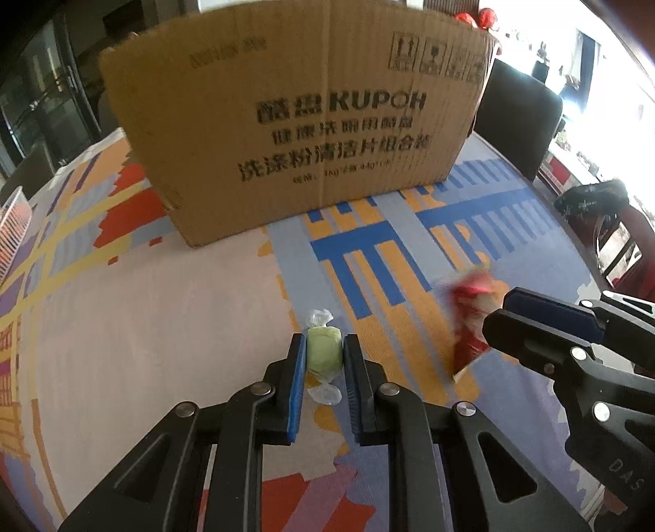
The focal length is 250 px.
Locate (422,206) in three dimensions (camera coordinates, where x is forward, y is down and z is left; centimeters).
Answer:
(19.2, -6.0, -8.2)

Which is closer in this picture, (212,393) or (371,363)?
(371,363)

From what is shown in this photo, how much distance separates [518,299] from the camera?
99mm

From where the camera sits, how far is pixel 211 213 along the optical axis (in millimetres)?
146

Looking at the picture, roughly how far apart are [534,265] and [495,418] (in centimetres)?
13.7

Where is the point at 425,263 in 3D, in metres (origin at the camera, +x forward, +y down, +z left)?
(0.165, -0.010, -0.070)

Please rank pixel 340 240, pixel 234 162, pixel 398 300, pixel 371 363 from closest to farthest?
1. pixel 371 363
2. pixel 234 162
3. pixel 398 300
4. pixel 340 240

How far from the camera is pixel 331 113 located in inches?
4.52

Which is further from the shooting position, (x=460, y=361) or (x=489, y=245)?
(x=489, y=245)

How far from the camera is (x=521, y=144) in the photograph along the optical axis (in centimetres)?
35.5

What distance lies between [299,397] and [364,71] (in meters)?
0.15

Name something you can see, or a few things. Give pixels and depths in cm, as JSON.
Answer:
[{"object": "colourful cloth", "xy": [123, 307], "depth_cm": 14.6}, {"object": "packet", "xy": [471, 319], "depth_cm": 11.7}, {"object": "green wrapped candy", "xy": [324, 353], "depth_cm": 11.7}, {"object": "large open cardboard box", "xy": [295, 127], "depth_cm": 11.6}]

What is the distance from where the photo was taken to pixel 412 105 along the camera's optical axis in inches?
4.80

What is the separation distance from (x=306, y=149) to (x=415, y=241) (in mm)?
100

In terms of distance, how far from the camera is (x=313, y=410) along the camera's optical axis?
12.0 cm

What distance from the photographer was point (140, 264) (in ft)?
0.54

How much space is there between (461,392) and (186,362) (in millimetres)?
165

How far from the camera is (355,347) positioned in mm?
109
